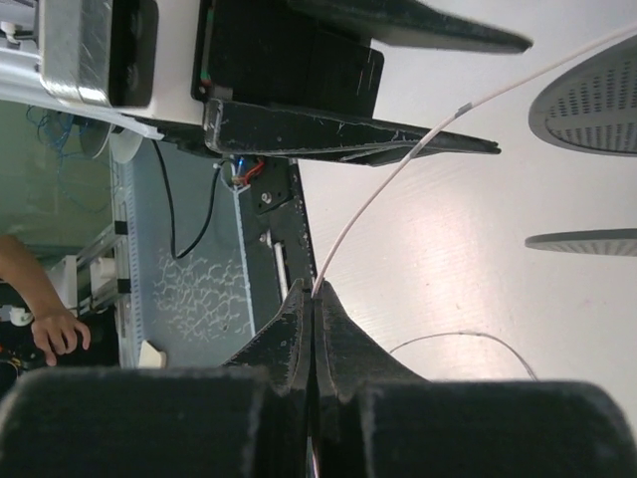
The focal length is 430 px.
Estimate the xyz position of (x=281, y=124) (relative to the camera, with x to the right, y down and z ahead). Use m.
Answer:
(-0.015, -0.047, 0.177)

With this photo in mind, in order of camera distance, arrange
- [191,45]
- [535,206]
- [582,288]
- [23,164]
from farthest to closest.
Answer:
[23,164] > [535,206] > [582,288] > [191,45]

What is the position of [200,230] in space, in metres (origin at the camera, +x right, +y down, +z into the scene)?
(-0.185, -0.013, 0.675)

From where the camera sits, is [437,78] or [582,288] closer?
[582,288]

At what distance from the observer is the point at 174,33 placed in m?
0.16

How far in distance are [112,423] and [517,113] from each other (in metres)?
0.38

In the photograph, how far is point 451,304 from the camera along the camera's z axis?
0.38 meters

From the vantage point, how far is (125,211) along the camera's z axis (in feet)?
2.93

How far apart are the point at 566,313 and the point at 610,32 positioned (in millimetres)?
205

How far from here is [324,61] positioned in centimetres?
20.1

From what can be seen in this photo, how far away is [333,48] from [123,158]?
838 millimetres

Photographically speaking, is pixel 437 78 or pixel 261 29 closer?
pixel 261 29

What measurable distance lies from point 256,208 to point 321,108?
0.38 m

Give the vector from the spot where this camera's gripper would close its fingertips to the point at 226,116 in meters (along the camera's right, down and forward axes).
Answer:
(-0.034, -0.064, 0.016)

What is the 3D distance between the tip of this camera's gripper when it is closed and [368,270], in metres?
0.30

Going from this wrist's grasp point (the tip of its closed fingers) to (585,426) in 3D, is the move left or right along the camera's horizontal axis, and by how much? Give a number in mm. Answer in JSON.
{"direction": "right", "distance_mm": 21}

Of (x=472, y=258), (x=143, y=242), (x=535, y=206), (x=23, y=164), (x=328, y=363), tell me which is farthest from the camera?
(x=23, y=164)

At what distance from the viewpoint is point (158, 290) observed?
30.19 inches

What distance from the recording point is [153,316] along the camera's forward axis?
0.77m

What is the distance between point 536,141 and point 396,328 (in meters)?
0.20

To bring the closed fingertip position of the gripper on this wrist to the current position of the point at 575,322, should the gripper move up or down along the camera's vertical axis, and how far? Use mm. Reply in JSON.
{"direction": "down", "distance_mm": 43}

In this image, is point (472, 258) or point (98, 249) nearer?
point (472, 258)

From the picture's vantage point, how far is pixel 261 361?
0.258 ft

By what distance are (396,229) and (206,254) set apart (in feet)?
1.13

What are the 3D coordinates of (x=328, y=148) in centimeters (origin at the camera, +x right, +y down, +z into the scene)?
(0.4, -3.9, 18.5)

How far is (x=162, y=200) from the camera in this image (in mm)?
777

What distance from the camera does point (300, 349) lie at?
0.09 metres
